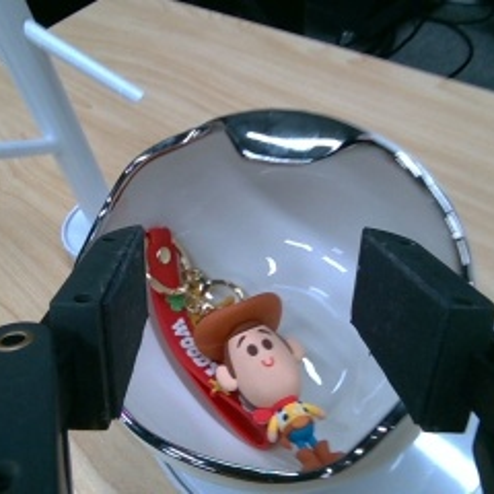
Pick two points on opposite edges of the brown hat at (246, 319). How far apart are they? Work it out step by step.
Real span ≈ 3.8 cm
Edge pixels: (198, 347), (280, 300)
Apparent span = √((280 - 198)² + (347 - 300)²) = 95 px
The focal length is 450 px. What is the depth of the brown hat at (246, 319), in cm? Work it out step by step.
Depth = focal length · real span / apparent span = 450 · 3.8 / 95 = 18.0 cm
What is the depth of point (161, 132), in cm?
34.6
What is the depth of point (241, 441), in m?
0.156
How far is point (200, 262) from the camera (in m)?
0.211
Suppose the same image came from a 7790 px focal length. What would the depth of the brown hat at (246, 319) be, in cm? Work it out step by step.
Depth = focal length · real span / apparent span = 7790 · 3.8 / 95 = 311.6 cm
